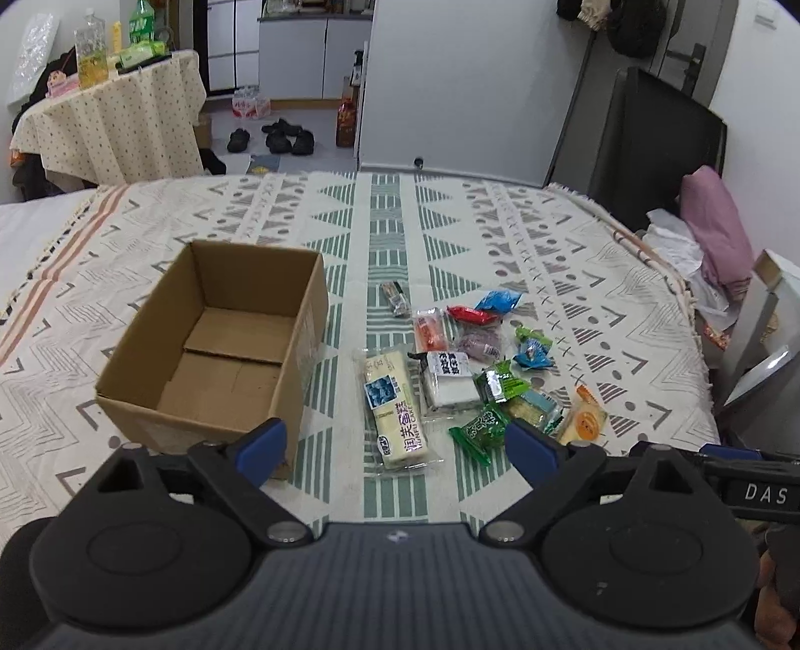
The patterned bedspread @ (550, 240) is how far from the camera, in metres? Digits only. 0.583
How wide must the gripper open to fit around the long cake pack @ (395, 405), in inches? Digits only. 1.6
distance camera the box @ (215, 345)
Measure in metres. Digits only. 0.364
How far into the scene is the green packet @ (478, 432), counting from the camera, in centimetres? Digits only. 31.3
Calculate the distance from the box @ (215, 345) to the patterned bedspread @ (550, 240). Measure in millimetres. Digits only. 533
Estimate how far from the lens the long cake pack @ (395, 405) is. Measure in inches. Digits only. 12.8
